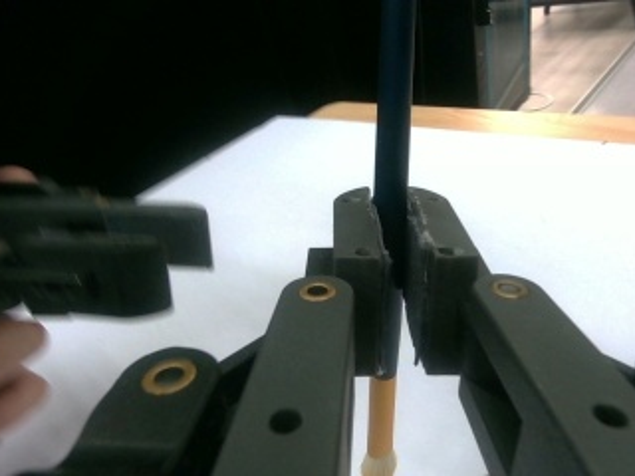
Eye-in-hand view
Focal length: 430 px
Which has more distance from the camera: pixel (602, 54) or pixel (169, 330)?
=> Pixel (602, 54)
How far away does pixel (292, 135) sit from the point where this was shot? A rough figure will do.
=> 0.5 meters
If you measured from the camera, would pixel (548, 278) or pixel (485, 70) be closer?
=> Pixel (548, 278)
